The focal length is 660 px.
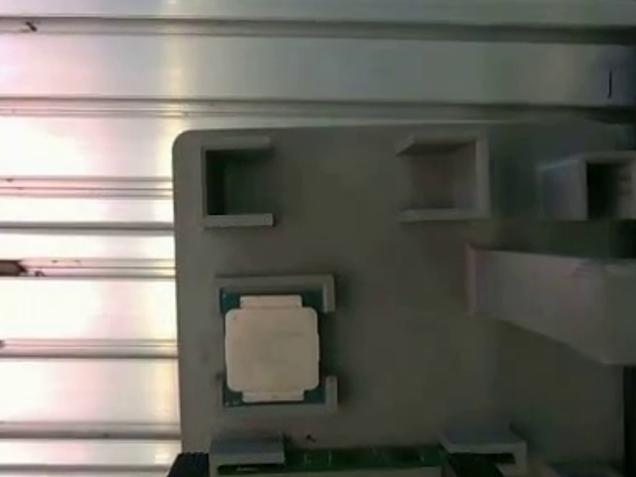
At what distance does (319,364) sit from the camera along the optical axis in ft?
1.029

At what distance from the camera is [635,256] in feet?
1.079

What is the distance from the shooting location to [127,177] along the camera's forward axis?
1.043ft

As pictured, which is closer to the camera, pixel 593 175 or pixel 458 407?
pixel 593 175

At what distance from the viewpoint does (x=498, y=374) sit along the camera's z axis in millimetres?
328

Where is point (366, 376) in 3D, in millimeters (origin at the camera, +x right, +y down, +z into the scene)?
(23, 66, 323)

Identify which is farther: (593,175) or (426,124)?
(426,124)

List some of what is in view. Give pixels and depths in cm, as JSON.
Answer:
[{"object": "green stick", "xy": [331, 454], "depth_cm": 31.8}, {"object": "grey holder", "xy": [406, 297], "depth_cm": 32.3}]

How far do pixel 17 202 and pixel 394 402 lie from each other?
20.8 centimetres

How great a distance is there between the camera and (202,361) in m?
0.315

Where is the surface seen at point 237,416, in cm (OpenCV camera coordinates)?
(-3.7, 8.2, 30.8)

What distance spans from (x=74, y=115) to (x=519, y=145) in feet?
0.714

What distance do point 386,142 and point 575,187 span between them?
3.43 inches

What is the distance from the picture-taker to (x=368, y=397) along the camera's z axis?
323 mm

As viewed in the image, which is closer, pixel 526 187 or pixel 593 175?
pixel 593 175

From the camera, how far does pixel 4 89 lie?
0.313 m

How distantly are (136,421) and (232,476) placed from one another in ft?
0.177

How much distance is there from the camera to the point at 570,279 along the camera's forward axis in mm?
205
